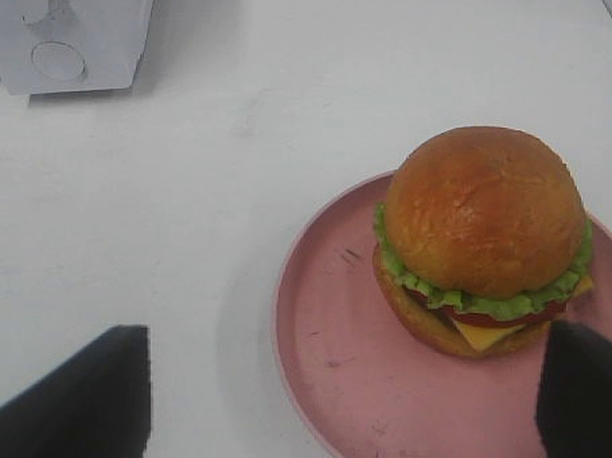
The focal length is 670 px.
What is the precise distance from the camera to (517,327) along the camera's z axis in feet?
1.068

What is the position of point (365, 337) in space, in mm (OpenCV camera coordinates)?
(33, 60, 375)

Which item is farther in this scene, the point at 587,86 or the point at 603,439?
the point at 587,86

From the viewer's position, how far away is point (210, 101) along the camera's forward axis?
0.523 meters

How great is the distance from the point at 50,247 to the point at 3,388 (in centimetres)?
9.6

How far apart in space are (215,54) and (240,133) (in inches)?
3.91

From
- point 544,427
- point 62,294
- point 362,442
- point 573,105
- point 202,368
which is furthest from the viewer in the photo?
point 573,105

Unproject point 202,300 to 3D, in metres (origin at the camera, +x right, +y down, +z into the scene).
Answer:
(-0.062, 0.043, 0.412)

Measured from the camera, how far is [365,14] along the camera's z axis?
1.910ft

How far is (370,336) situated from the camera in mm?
376

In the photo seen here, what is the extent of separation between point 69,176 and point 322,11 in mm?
260

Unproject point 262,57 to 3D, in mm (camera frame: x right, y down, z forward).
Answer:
(-36, -143, 554)

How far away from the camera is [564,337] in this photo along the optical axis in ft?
0.357

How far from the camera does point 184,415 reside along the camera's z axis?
36.9cm

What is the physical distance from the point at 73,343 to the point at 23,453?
34.0 cm

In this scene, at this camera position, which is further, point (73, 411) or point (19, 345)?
point (19, 345)

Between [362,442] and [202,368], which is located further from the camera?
[202,368]

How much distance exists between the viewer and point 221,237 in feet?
1.445

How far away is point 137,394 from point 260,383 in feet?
0.875

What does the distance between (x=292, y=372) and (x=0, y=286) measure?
0.659 ft

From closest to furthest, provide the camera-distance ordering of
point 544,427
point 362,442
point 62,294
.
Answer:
point 544,427 < point 362,442 < point 62,294

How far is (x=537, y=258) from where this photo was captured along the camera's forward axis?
11.99 inches

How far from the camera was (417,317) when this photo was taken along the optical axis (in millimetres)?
346
